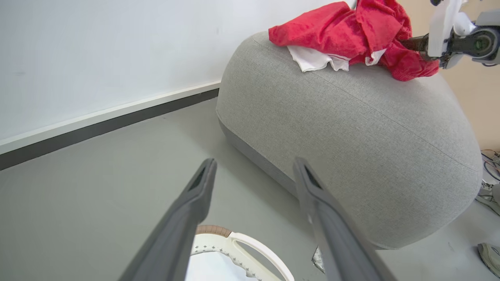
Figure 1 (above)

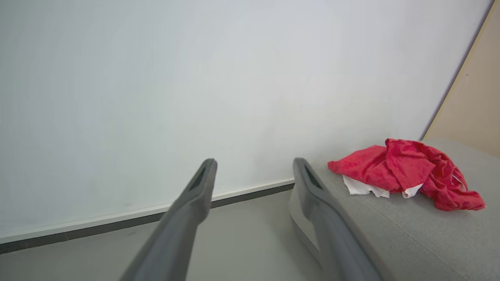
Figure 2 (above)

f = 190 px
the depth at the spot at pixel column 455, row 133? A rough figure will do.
The depth at the spot at pixel column 455, row 133 is 110 cm.
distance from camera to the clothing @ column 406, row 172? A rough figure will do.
The clothing @ column 406, row 172 is at a depth of 44 cm.
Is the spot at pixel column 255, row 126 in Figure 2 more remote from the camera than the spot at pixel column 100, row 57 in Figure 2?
Yes
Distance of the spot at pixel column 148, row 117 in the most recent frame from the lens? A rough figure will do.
The distance from the camera to the spot at pixel column 148, row 117 in the most recent frame is 53 cm.
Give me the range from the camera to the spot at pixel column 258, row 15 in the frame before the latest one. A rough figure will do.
The z-distance from the camera to the spot at pixel column 258, row 15 in the frame before the latest one is 69 cm.
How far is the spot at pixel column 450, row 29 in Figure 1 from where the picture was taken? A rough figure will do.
As far as I can tell, the spot at pixel column 450, row 29 in Figure 1 is 26 cm from the camera.
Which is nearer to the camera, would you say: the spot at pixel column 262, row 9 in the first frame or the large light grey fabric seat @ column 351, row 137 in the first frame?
When the spot at pixel column 262, row 9 in the first frame and the large light grey fabric seat @ column 351, row 137 in the first frame are compared by distance to the camera, the closer is the large light grey fabric seat @ column 351, row 137 in the first frame.
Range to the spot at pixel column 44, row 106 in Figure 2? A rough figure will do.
Measured from the camera, the spot at pixel column 44, row 106 in Figure 2 is 42 cm away.
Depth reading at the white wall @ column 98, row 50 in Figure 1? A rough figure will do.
The z-distance from the camera to the white wall @ column 98, row 50 in Figure 1 is 39 cm.
